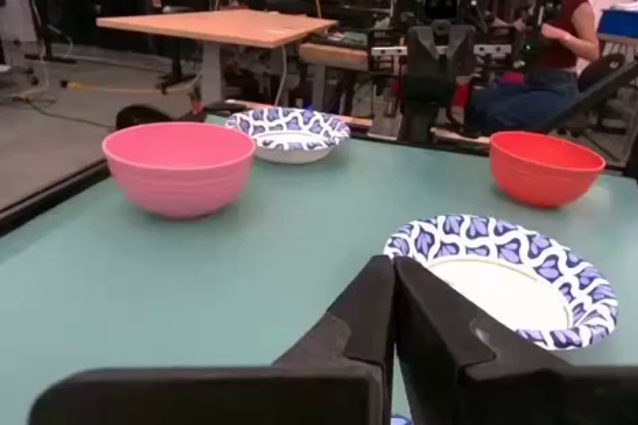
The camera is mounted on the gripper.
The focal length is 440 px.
Operator: Which way across the photo must the blue-patterned bowl @ <521, 276> be dragged so that it reaches the pink bowl @ <200, 182>? Answer right or left.
Robot: left
Operator: Toward the blue-patterned bowl @ <521, 276> in the image: is the pink bowl @ <200, 182> moved up or down?
Robot: down
